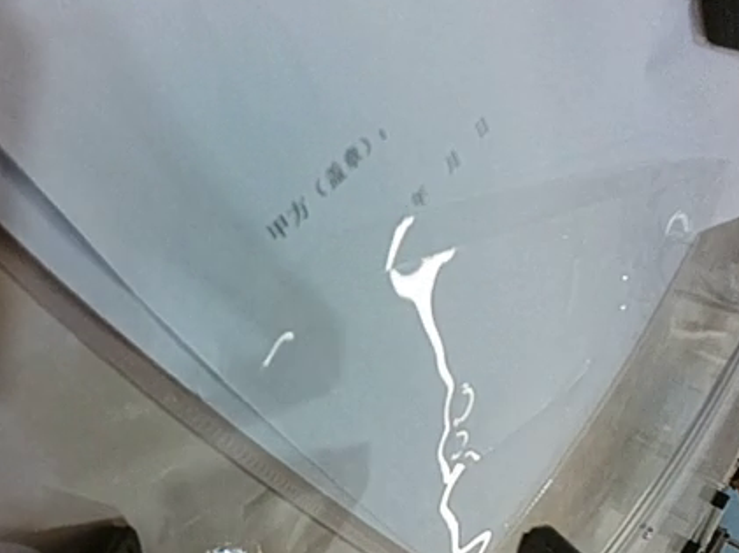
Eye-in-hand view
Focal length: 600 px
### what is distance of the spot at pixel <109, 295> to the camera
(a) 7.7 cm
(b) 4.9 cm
(a) 7.7 cm

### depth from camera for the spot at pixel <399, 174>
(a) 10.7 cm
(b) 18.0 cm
(a) 10.7 cm

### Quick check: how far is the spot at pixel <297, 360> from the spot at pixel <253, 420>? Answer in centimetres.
1.3 cm

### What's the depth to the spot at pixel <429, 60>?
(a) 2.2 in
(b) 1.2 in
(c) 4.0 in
(c) 4.0 in

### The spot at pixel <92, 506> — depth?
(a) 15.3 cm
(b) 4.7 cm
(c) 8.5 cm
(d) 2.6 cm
(c) 8.5 cm

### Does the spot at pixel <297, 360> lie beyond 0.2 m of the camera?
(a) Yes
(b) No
(b) No

